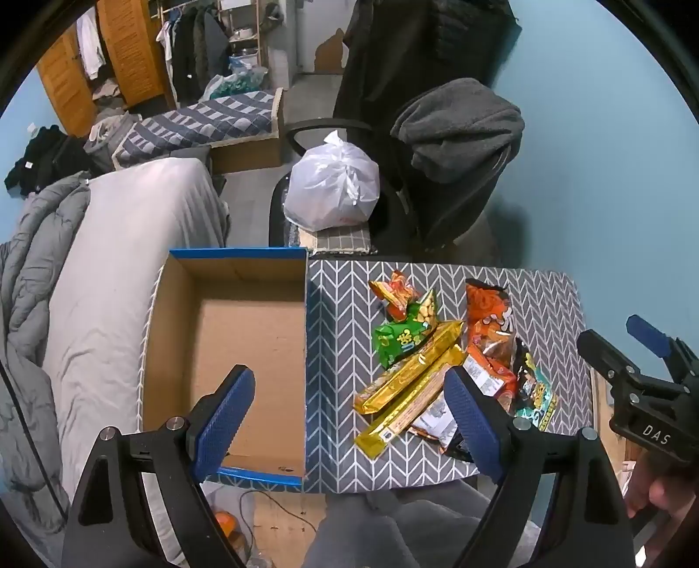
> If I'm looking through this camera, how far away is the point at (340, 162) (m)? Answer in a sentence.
From the viewpoint of this photo, the point at (340, 162) is 0.623 meters away.
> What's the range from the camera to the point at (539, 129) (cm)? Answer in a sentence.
The camera sees the point at (539, 129) at a depth of 51.7 centimeters.
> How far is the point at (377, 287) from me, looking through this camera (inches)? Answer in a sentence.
Relative to the camera, the point at (377, 287) sits at a depth of 15.4 inches.
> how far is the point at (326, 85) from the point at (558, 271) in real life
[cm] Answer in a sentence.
The segment joining the point at (558, 271) and the point at (326, 85) has a length of 244.5 centimeters.
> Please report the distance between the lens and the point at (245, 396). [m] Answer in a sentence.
From where the picture was taken, the point at (245, 396) is about 0.100 meters away.
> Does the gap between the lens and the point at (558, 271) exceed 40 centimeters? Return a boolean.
true
